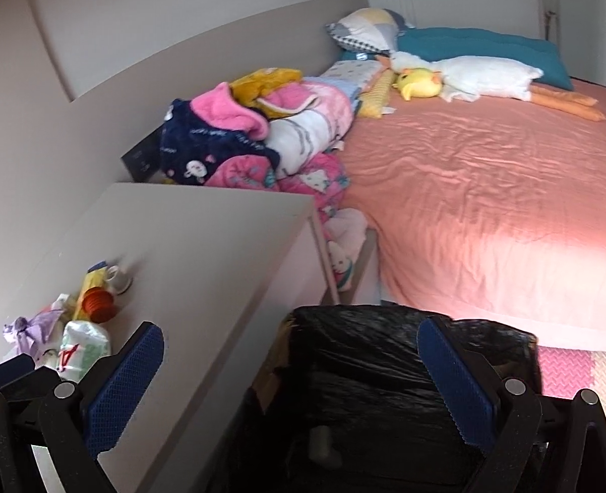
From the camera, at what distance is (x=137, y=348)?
85 millimetres

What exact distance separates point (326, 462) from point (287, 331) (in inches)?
8.81

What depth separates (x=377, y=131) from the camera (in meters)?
1.017

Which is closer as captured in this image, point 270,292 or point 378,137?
point 270,292

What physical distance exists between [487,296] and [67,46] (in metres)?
1.167

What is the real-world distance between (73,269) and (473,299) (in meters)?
0.921

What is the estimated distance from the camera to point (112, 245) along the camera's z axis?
422mm

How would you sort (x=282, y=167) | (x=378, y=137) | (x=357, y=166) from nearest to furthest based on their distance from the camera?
(x=282, y=167)
(x=357, y=166)
(x=378, y=137)

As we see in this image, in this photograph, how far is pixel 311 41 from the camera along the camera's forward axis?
1.283 m

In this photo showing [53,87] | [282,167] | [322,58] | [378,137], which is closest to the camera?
[53,87]

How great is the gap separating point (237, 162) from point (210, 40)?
52.6cm

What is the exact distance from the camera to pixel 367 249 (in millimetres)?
739

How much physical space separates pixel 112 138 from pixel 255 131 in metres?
0.329

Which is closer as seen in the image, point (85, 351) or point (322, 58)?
point (85, 351)

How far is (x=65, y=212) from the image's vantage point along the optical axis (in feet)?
1.636

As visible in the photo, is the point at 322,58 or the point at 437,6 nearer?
the point at 322,58

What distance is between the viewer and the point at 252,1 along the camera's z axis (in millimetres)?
854

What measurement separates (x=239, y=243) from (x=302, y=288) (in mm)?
108

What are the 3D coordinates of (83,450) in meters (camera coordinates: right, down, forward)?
(-0.045, 0.044, 0.042)

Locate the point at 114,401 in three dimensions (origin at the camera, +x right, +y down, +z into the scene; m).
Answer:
(-0.052, 0.044, 0.067)

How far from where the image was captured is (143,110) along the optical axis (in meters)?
0.621

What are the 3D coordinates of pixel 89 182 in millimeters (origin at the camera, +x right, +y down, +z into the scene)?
(-457, -133, 539)

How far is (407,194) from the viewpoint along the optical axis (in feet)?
2.526
